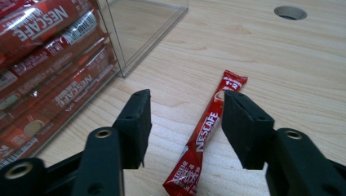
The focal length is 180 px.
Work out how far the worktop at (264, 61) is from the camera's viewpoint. Along the camera's viewing axis, the worktop at (264, 61) is 223 millimeters out.
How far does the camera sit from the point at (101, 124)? The point at (101, 124) sits 173 millimeters from the camera.
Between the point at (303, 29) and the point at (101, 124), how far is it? Straight-line distance, the point at (101, 124) to the point at (303, 29): 310 millimeters.
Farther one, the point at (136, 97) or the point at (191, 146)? Seen from the camera, of the point at (136, 97) and the point at (191, 146) the further one is the point at (191, 146).
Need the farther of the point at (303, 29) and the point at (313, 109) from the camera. Out of the point at (303, 29) and the point at (313, 109), the one further from the camera is the point at (303, 29).
